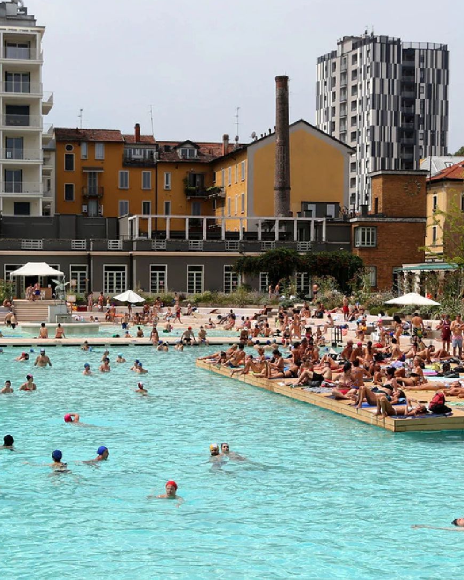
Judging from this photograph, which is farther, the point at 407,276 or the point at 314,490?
the point at 407,276

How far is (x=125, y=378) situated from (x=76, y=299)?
22.9m

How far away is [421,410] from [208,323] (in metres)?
28.6

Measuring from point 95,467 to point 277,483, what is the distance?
3456 millimetres

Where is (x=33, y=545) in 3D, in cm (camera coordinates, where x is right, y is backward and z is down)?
(-269, -1223, 346)

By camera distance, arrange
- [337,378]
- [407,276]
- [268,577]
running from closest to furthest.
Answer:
[268,577], [337,378], [407,276]

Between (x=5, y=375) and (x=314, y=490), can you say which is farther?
(x=5, y=375)

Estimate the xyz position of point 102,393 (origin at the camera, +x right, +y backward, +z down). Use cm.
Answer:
(-375, -2602, 299)

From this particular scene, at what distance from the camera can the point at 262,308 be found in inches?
1971

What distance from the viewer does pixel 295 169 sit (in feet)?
224

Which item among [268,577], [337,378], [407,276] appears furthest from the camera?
[407,276]

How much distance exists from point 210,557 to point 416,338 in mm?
21092

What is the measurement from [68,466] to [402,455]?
632 cm

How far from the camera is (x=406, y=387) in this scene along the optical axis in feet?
76.8

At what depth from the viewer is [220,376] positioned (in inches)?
1174

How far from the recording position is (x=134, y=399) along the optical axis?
2477 centimetres

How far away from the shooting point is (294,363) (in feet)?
92.6

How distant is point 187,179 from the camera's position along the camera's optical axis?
7820 centimetres

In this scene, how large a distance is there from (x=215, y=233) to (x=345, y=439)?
1682 inches

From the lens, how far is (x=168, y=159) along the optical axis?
7854 centimetres

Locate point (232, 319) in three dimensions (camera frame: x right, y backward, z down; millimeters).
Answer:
(42, -46135, 1507)

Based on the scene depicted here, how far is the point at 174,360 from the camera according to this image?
1352 inches

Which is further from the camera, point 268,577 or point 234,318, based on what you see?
point 234,318
